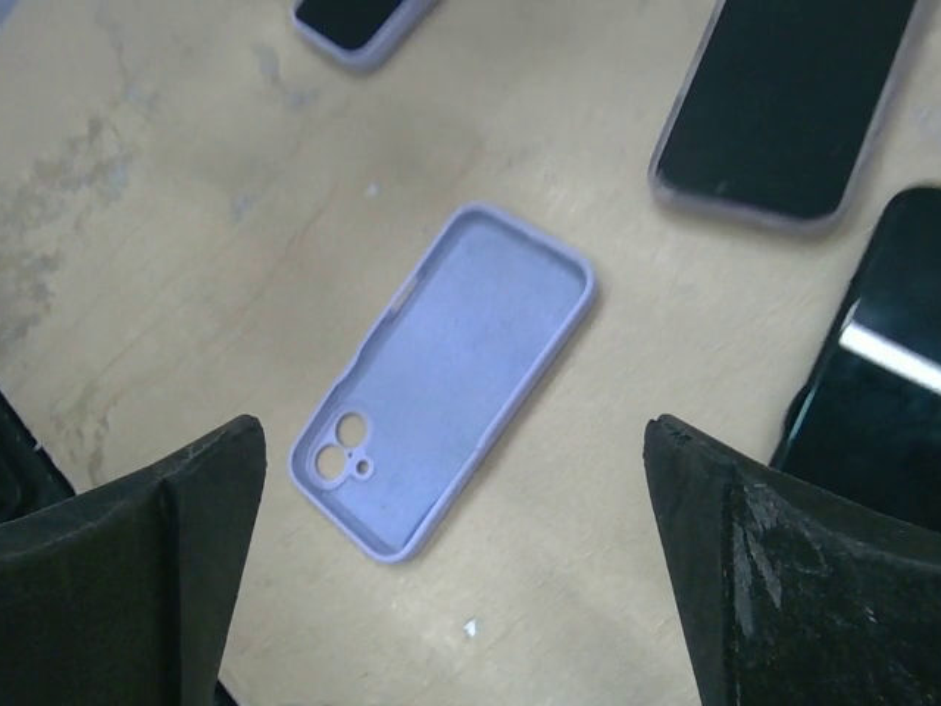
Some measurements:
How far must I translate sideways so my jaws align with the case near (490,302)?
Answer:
1.4 centimetres right
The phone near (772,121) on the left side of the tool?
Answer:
no
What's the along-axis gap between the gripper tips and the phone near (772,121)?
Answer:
14.7 centimetres
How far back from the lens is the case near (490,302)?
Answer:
28.0 centimetres
